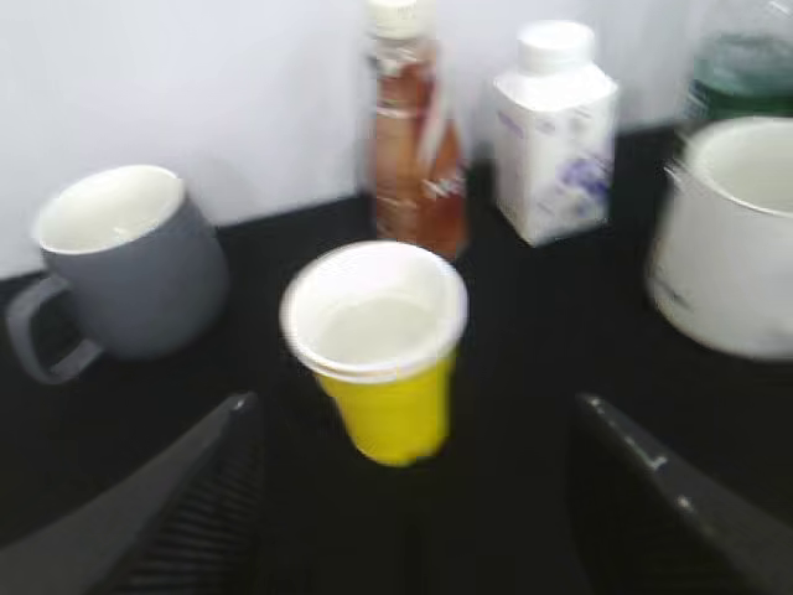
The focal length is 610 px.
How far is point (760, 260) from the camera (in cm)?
26.4
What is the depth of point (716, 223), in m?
0.272
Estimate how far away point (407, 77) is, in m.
0.310
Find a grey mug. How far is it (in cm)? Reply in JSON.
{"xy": [133, 254], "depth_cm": 30.5}
